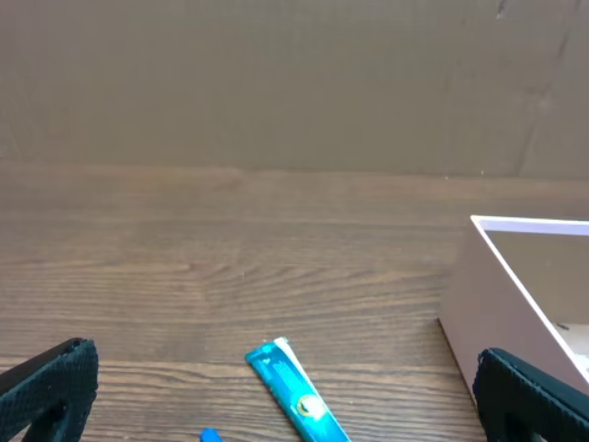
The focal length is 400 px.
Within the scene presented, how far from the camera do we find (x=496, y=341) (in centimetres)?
24.9

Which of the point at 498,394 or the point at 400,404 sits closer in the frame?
the point at 498,394

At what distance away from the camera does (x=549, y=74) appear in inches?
21.61

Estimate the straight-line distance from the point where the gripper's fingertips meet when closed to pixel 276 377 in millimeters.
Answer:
191

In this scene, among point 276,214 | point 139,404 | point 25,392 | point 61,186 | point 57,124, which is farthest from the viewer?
point 57,124

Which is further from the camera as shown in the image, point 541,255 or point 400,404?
point 541,255

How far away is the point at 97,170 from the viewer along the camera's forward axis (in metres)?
0.575

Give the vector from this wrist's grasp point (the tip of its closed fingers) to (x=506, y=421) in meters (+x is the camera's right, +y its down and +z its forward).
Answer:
(0.048, 0.008, -0.011)

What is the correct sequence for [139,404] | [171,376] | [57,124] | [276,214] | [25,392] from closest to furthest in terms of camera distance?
[25,392], [139,404], [171,376], [276,214], [57,124]

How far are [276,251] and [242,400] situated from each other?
0.586 ft

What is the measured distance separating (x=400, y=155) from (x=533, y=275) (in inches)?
12.63

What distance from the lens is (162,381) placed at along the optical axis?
0.906ft

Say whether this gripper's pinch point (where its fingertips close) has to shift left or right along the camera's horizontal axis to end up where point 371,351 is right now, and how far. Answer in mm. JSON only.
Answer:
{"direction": "right", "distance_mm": 63}

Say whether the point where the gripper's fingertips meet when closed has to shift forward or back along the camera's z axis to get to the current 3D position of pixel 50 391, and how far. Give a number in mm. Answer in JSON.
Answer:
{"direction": "back", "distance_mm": 19}

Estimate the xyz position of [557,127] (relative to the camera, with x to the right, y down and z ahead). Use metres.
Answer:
(0.385, -0.137, 0.588)

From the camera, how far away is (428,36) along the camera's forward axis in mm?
519

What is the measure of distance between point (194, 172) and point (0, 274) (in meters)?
0.281

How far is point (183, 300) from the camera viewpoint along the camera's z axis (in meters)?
0.349

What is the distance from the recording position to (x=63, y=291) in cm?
34.8

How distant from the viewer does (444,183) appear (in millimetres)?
594

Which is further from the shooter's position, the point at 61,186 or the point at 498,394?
the point at 61,186

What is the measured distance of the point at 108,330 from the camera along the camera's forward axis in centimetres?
31.3

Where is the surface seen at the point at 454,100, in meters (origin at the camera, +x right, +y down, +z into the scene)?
(0.224, -0.169, 0.563)

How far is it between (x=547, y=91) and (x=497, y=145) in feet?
0.307

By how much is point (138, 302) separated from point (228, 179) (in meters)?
0.262

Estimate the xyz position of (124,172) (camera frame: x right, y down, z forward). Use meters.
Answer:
(-0.248, -0.071, 0.575)

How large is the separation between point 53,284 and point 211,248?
0.492ft
